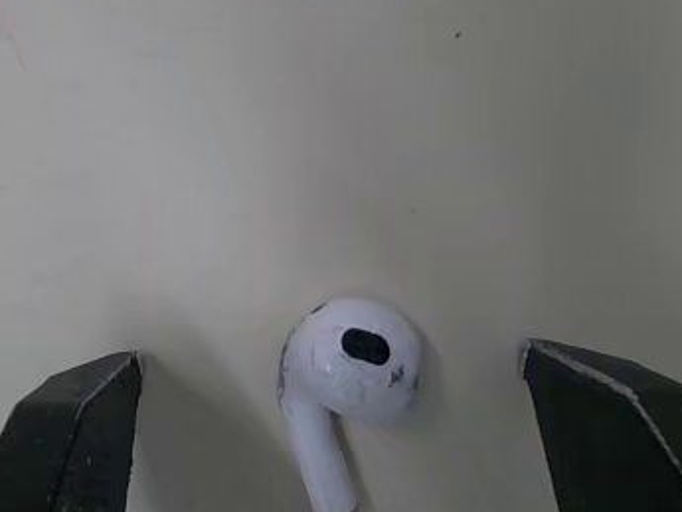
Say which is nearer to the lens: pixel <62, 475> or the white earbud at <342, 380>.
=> Pixel <62, 475>.
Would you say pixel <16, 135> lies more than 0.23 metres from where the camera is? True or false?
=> False.
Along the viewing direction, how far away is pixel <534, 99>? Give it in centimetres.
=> Approx. 10.0 centimetres.
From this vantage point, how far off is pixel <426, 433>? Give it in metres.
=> Approx. 0.105 metres.
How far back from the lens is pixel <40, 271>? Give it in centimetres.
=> Approx. 10.0 centimetres.
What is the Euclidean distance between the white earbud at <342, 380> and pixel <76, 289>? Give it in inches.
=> Approx. 1.5 inches.
